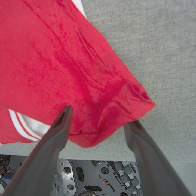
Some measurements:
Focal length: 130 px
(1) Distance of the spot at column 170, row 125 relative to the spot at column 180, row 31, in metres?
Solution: Approximately 0.084 m.
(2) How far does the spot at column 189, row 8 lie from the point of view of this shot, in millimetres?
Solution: About 98 mm.
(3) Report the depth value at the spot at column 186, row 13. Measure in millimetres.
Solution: I'd say 99 mm.
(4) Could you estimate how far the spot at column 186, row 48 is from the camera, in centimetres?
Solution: Roughly 10.7 cm.
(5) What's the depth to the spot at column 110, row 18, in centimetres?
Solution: The camera is 10.5 cm from the spot at column 110, row 18.
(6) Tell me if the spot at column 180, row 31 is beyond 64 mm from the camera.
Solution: yes
